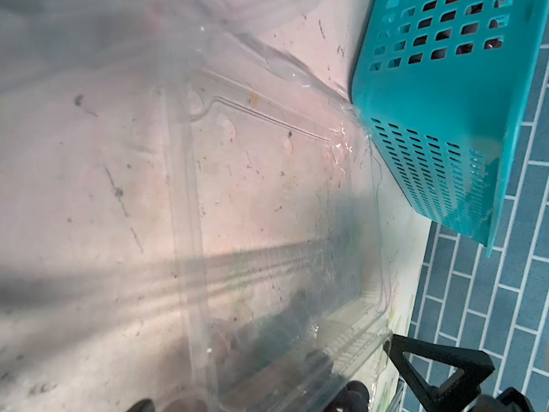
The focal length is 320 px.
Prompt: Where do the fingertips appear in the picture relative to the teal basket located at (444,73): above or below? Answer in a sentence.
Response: In the picture, the fingertips are below the teal basket located at (444,73).

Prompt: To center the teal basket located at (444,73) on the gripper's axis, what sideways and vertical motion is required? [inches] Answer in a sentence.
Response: The gripper should go 2.7 inches to the right and 3.0 inches up.

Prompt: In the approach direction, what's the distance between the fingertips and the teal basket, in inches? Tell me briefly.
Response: Close to 4.8 inches.

